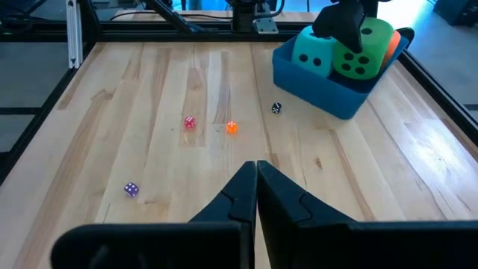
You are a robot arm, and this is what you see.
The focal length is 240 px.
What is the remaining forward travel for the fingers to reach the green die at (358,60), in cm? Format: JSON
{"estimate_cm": 34.4}
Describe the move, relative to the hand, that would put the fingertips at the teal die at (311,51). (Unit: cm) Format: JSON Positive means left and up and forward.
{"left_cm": -12.8, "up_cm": 4.0, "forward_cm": 38.7}
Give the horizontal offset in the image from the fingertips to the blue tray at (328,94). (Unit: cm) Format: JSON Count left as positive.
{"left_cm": -14.6}
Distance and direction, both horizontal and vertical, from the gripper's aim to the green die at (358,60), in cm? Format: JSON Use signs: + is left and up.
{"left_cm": -19.9, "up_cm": 2.6}
